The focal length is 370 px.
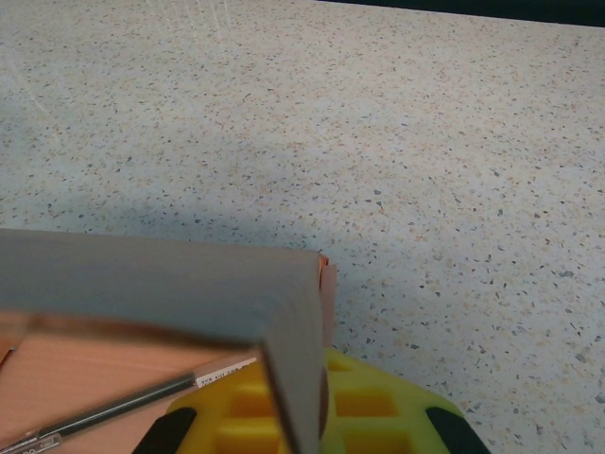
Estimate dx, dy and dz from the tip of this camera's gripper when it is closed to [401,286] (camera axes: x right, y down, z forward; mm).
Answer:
(49, -6, 97)

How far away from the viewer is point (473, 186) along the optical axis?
0.23 m

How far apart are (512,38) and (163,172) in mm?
325

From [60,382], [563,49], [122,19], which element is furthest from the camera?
[122,19]

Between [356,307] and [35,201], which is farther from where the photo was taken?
[35,201]

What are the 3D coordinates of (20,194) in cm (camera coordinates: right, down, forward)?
(-18.6, -2.4, 24.0)

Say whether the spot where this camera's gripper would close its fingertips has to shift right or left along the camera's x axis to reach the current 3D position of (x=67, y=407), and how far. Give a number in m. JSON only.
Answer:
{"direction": "left", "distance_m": 0.109}

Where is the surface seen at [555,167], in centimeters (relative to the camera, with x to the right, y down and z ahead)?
(16.1, -4.0, 23.5)

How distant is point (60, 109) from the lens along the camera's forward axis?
0.965 feet

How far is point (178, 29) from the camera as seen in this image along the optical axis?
0.37 meters

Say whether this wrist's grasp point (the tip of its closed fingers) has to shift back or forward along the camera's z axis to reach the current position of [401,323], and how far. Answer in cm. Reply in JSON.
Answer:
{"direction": "forward", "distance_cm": 8.5}

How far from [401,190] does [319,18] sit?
9.38 inches

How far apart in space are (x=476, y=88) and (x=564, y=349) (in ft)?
0.68

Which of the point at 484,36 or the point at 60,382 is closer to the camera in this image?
the point at 60,382

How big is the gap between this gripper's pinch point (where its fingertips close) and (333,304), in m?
0.09

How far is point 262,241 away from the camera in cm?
21.0

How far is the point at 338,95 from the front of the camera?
290mm

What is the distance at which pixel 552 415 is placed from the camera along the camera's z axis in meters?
0.15

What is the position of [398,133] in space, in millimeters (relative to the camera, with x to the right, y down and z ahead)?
(67, -68, 260)

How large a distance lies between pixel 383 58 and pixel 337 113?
0.09 meters

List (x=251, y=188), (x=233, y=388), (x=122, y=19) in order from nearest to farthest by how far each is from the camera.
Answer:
(x=233, y=388) < (x=251, y=188) < (x=122, y=19)

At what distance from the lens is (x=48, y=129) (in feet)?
0.91

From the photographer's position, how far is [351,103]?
283mm

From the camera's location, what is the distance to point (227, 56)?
33.2cm

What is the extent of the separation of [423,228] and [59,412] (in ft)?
0.66

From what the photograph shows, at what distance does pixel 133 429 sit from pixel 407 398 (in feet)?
0.46
